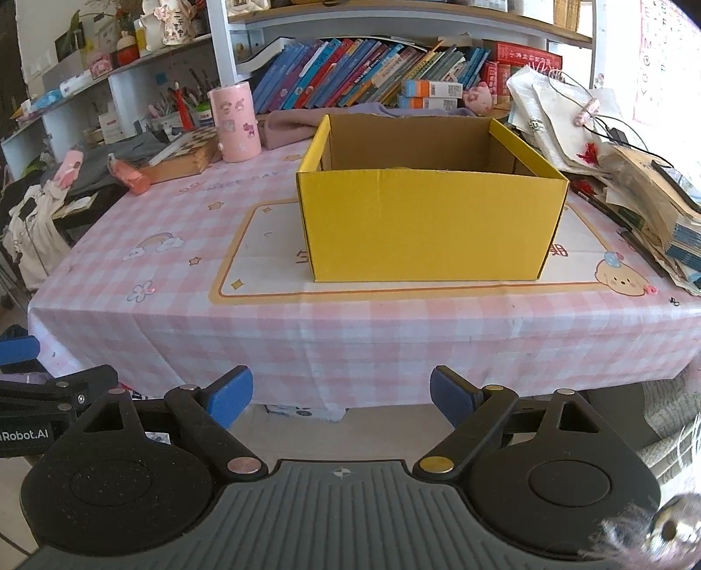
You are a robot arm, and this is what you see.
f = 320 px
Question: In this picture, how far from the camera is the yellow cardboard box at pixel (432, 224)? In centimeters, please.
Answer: 26.3 cm

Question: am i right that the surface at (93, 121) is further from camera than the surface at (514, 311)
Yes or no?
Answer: yes

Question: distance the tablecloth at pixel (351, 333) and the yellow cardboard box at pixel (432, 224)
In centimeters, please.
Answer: 12.0 cm

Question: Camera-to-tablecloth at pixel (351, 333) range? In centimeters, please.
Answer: 29.4 cm

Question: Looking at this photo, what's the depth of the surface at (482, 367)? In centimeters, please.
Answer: 31.7 cm

